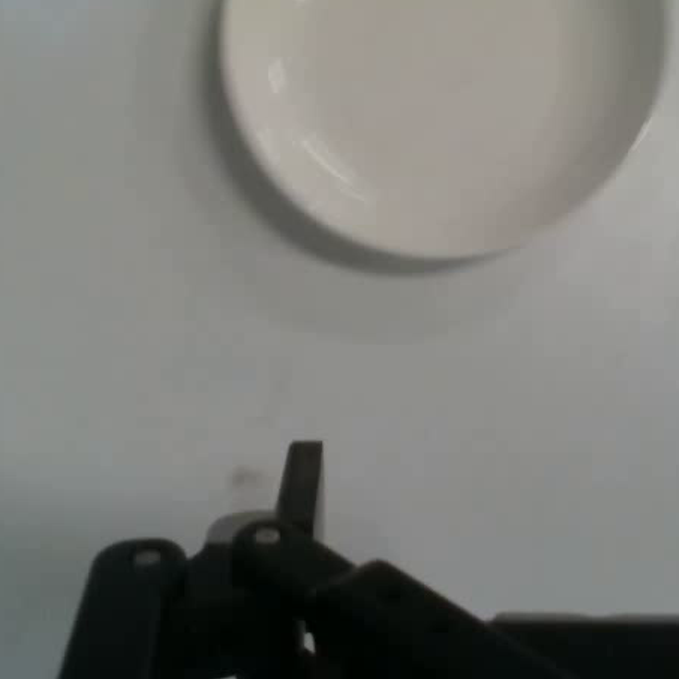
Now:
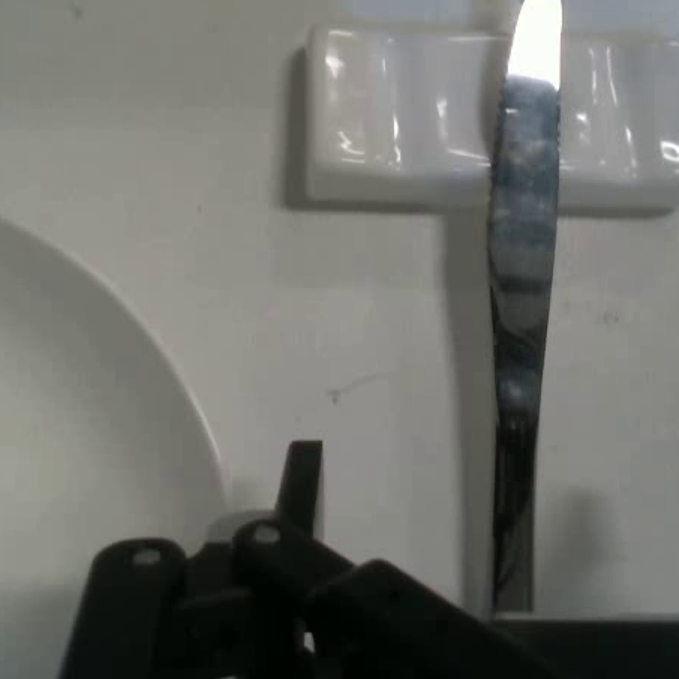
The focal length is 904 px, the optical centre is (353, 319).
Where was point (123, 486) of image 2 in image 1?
[575, 38]
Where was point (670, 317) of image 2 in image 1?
out of view
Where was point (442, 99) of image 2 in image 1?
out of view
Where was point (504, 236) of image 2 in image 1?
out of view
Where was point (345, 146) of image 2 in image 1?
out of view
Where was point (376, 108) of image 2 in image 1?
out of view
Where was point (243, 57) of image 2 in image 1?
out of view
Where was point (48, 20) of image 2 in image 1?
out of view
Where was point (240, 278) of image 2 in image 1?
out of view
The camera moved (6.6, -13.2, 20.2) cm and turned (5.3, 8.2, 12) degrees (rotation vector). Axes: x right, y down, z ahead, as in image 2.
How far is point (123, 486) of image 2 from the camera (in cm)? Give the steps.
Match in image 1: (575, 38)
Lens distortion: small
Without the rotation = (575, 38) rotated by (-5.3, -8.2, -12) degrees = (387, 107)
Shift in y = 107 − 486 = -379 px
Pixels from centre = 107 − 319 = -212 px
Depth = (focal length × move down − pixels from centre × move ahead) ÷ shift = (904 × (-13.2) − (-212) × 20.2) ÷ (-379) = (-11932.8 − (-4282.4)) ÷ (-379) = -7650.4 ÷ (-379) = 20.2 cm
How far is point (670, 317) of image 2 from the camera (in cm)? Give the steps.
Match in image 1: out of view, so can't triangulate
Depth ≈ 24.1 cm
